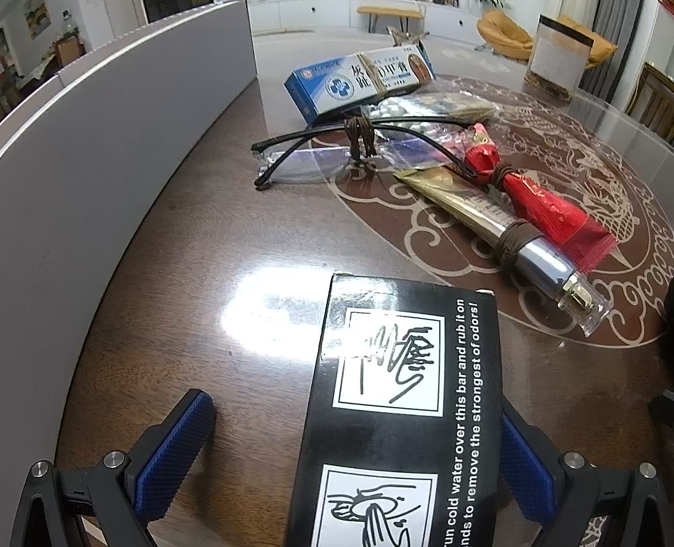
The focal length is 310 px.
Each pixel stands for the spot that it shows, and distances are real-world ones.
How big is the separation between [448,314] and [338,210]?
88 millimetres

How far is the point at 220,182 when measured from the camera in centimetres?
17.9

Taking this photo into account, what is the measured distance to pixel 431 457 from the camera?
7.0cm

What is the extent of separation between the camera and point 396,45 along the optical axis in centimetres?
24.9

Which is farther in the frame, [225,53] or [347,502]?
[225,53]

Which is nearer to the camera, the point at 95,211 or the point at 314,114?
the point at 95,211

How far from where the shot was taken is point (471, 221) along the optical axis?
5.66 inches

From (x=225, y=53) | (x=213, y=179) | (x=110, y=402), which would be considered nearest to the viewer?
(x=110, y=402)

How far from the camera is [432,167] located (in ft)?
0.548

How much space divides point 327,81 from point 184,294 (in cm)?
17.1

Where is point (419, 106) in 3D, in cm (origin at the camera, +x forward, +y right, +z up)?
(18.4, 5.4, 11.3)

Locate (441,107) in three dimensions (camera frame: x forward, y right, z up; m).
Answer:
(0.186, 0.071, 0.117)

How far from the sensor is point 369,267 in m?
0.141

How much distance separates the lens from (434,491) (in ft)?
0.210

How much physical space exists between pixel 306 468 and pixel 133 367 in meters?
0.096

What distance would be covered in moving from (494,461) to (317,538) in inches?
2.06

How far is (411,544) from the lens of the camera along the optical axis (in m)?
0.055

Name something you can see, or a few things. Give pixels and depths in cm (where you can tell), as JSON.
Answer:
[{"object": "black box", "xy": [401, 439], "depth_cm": 7.3}, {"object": "red packet", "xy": [548, 211], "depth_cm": 12.7}, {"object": "grey partition", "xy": [71, 180]}, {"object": "blue medicine box", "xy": [360, 81], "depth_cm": 20.7}]
